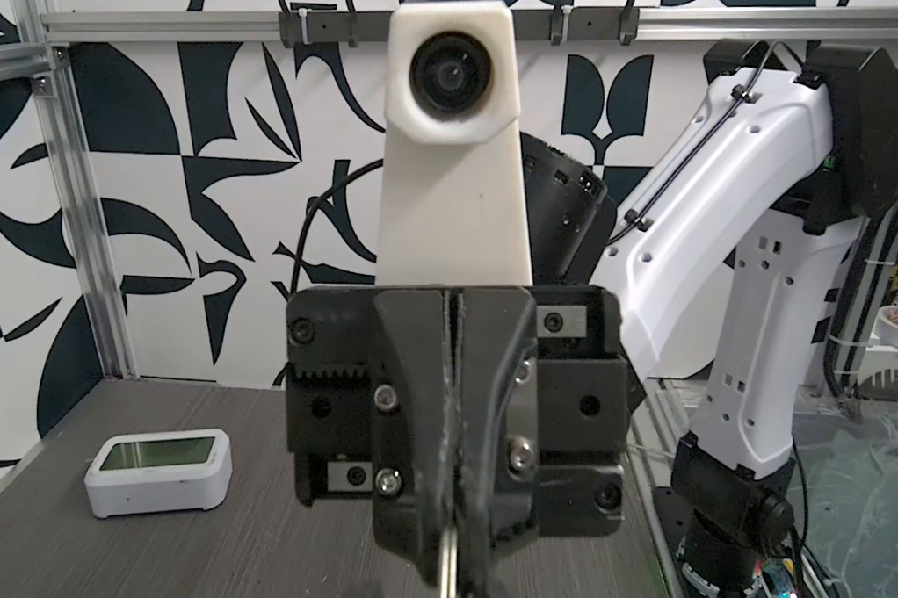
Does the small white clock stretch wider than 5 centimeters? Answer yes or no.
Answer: yes
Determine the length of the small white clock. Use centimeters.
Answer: 14.3 centimeters
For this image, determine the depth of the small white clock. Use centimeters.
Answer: 61.4 centimeters
